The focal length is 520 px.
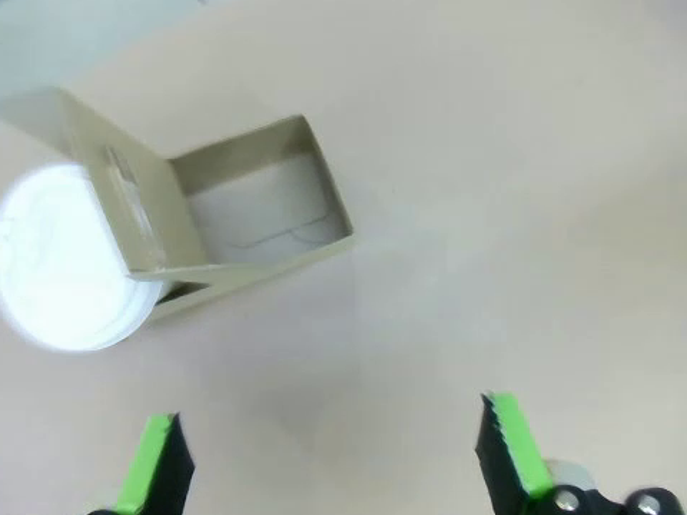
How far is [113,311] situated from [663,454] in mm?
458

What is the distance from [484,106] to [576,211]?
0.115 m

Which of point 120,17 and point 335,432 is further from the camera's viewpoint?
point 120,17

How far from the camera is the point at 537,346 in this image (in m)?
0.393

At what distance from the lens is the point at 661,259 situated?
0.401 meters

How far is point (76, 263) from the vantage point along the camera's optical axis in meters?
0.215

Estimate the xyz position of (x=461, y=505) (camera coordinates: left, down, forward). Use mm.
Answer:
(-98, 200, 382)

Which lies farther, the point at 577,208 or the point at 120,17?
the point at 120,17

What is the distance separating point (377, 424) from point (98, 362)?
0.760ft

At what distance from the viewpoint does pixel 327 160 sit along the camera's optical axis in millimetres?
393

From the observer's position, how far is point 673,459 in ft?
1.266

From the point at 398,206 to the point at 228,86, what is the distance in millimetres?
172

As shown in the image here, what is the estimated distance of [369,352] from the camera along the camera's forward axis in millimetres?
391

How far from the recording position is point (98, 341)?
22.1 cm

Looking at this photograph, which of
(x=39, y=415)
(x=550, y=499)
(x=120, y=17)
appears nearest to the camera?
(x=550, y=499)

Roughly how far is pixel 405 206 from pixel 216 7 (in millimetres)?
243

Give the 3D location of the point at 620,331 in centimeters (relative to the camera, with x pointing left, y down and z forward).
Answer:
(-23.6, 6.0, 39.5)

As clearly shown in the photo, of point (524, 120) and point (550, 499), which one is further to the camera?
point (524, 120)

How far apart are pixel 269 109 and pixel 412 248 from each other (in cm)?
16.0

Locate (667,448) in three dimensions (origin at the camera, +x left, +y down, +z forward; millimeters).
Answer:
(-299, 170, 387)

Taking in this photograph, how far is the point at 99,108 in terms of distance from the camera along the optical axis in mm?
405

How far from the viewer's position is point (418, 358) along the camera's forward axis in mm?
391

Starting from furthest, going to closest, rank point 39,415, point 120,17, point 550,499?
point 120,17 > point 39,415 > point 550,499
